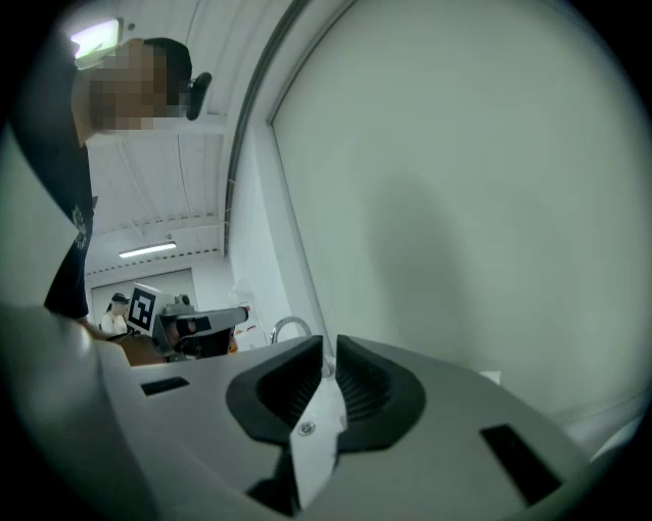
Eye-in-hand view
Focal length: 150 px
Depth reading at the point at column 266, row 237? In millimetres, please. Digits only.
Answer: 888
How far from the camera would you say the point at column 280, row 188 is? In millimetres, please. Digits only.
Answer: 931
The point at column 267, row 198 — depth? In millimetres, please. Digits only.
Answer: 865
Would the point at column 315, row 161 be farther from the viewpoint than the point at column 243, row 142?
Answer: no
